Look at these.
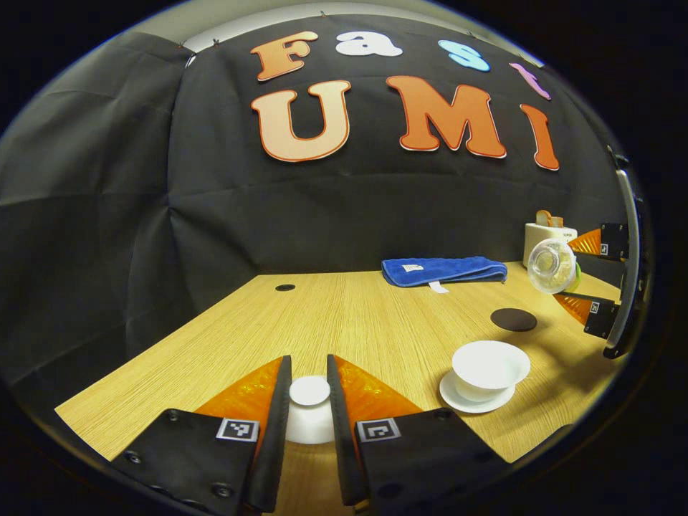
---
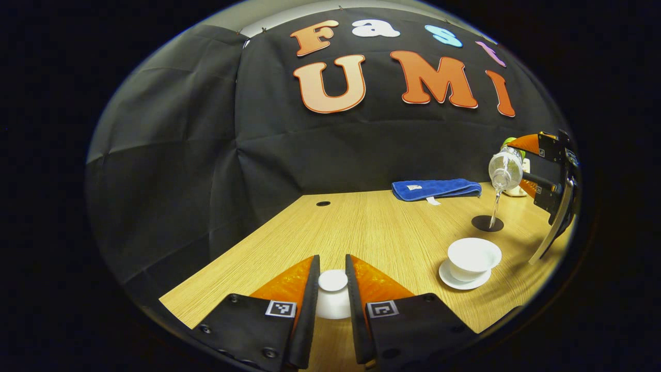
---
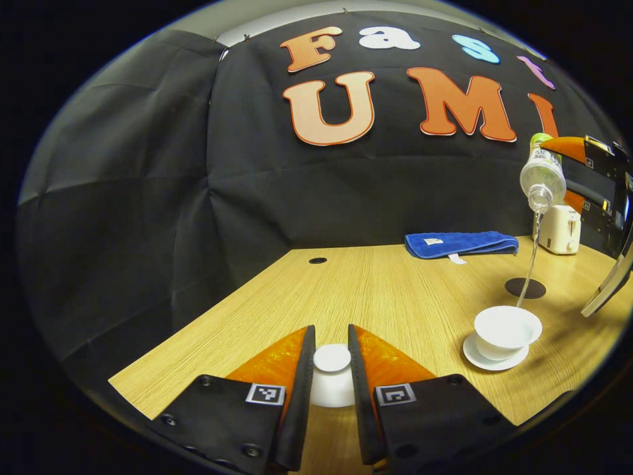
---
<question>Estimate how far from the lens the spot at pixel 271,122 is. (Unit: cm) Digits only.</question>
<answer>61.8</answer>
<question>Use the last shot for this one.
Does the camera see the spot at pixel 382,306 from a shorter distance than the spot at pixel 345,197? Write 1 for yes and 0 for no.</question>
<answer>1</answer>
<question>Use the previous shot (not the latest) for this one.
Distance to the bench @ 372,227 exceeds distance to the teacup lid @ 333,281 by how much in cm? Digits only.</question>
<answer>30.5</answer>
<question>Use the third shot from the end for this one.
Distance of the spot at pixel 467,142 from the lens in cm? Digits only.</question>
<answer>53.6</answer>
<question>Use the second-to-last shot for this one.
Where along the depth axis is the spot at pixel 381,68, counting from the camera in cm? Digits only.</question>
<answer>48.7</answer>
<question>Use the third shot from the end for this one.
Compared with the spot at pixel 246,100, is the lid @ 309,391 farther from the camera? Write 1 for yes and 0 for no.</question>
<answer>0</answer>
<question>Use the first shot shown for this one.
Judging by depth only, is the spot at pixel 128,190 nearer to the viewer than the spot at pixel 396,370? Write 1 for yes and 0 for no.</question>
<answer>0</answer>
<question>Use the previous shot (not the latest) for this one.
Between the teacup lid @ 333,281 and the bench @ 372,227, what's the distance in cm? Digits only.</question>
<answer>32.5</answer>
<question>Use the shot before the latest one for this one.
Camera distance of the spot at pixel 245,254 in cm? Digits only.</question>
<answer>30.2</answer>
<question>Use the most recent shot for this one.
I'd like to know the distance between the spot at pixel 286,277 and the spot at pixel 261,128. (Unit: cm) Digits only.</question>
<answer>56.3</answer>
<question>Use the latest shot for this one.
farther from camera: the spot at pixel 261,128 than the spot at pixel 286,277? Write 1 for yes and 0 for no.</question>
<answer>1</answer>
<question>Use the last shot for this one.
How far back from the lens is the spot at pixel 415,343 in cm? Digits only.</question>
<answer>22.5</answer>
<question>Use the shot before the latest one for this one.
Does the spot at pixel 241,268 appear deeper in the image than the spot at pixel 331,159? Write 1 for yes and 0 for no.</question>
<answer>0</answer>
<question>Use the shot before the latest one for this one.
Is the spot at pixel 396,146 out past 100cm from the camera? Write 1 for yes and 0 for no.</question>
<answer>0</answer>
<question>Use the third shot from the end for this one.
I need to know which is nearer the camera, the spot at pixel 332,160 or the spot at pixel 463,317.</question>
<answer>spot at pixel 463,317</answer>
